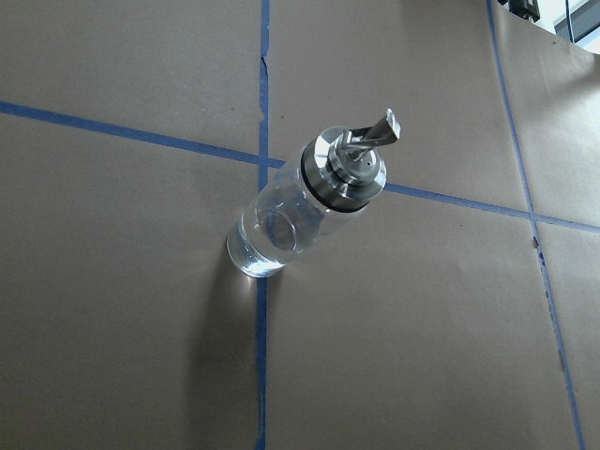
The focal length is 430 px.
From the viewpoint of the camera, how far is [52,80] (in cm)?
36.3

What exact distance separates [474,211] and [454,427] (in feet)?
0.85

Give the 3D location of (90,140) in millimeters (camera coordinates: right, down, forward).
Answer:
(-175, -69, 361)

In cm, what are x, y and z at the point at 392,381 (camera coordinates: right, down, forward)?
(8.8, 15.2, 41.7)

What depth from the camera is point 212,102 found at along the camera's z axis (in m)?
0.43

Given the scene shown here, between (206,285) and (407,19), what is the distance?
0.49 meters

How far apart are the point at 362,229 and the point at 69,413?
0.30 meters

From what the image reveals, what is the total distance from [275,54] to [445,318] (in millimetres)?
347

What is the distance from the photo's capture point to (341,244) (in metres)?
0.44

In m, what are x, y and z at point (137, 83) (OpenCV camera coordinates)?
(-0.150, -0.128, 0.396)

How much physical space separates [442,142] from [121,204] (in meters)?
0.40

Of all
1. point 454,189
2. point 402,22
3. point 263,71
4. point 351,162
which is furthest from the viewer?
point 402,22

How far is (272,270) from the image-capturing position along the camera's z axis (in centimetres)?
36.7

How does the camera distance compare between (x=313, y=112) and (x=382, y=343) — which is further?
(x=313, y=112)

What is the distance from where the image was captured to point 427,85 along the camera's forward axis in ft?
1.94

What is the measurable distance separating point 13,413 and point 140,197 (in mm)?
176

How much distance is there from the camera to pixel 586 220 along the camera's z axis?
2.177 ft

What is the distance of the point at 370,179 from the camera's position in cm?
25.8

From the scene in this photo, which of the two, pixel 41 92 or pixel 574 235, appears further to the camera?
pixel 574 235

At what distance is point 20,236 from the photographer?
1.033 feet

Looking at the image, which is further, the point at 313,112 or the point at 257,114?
the point at 313,112

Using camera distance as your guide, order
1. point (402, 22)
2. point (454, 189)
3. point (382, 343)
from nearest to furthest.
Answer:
point (382, 343) → point (454, 189) → point (402, 22)

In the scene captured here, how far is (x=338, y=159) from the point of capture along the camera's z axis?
0.25 m
